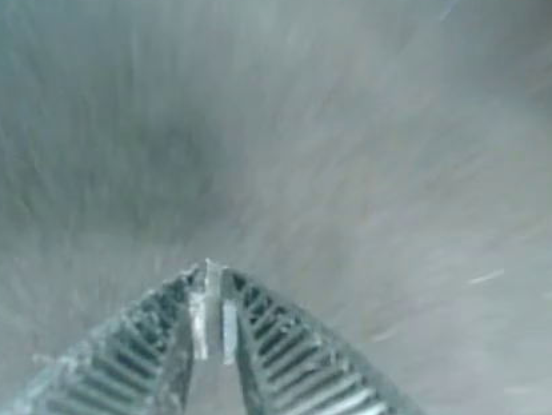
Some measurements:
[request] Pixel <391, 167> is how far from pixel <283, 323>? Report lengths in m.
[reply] 0.059 meters
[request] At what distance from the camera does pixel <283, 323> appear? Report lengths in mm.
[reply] 114 millimeters
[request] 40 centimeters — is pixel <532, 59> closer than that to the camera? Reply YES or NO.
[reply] YES
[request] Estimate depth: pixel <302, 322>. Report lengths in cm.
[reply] 11.4 centimeters
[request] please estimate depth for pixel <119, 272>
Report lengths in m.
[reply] 0.150 meters
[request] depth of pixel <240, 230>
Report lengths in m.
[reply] 0.152 meters
